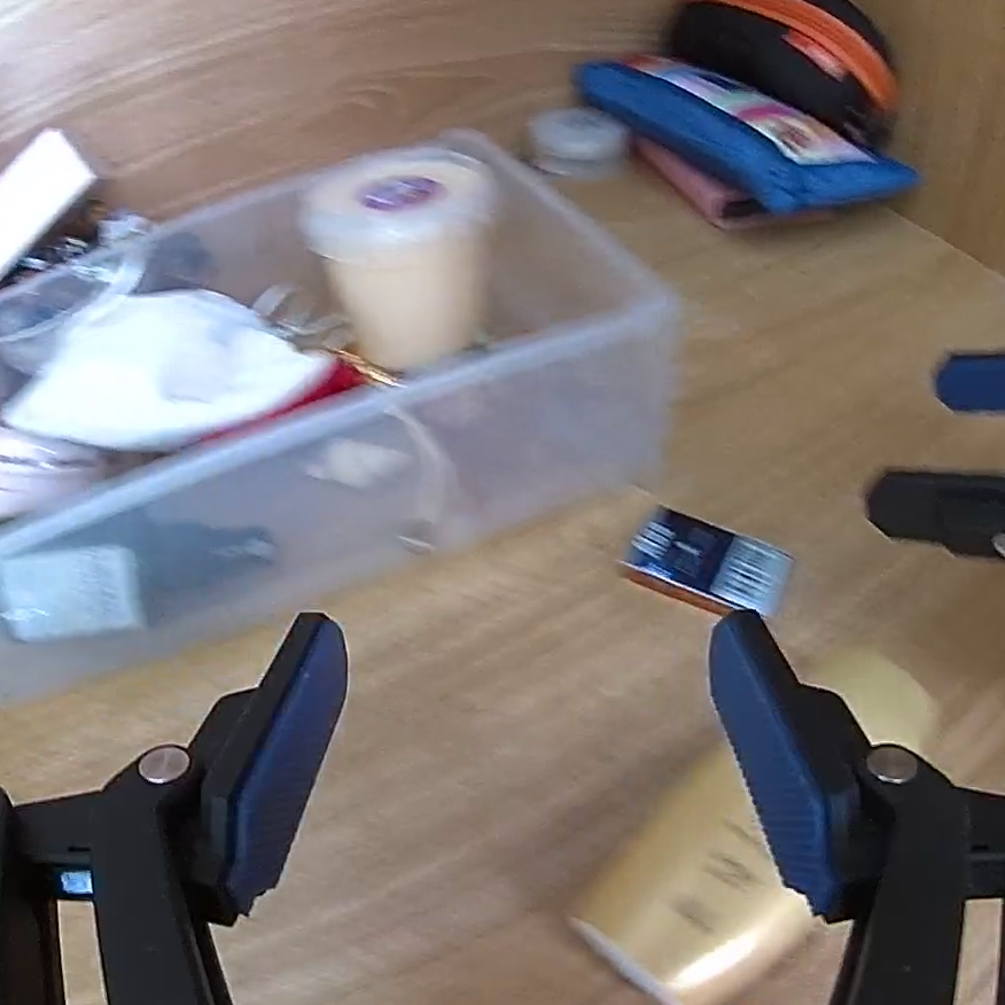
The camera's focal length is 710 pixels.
> Toward the yellow tube, does the lidded cream cup need to move up or down in the image?
down
> right or left: where does the yellow tube have to go to get to the lidded cream cup?
left
> Horizontally in the photo, is the path from the lidded cream cup to the small blue box @ 708,562 to the right or to the left?
right
> to bring the lidded cream cup to the yellow tube, closer to camera or farther from camera?
closer
> For reaching the lidded cream cup, does the small blue box @ 708,562 go up or down in the picture?
up
> With respect to the camera, is the yellow tube moved farther or closer when it's brought to the small blue box @ 708,562?
farther
